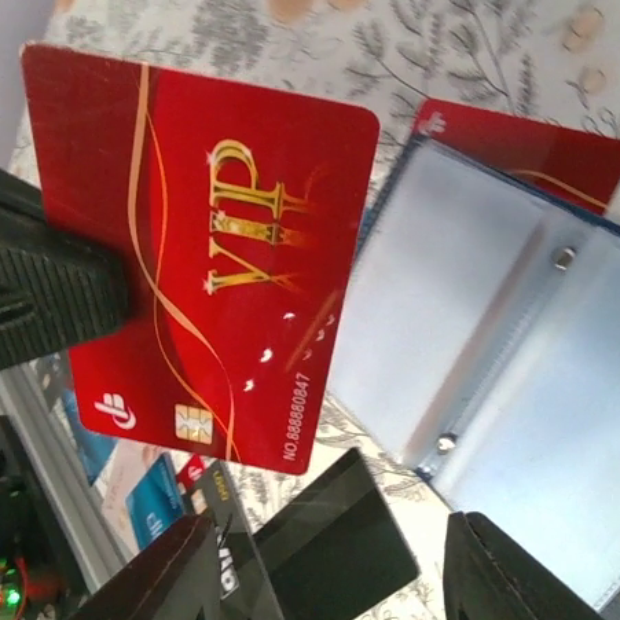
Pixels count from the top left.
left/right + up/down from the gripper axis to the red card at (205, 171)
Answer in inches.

0.9 in to the left, 2.2 in up

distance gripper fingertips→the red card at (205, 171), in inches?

~2.5 in

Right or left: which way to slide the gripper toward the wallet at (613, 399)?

right

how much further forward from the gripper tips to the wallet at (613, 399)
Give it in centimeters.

~6.8 cm

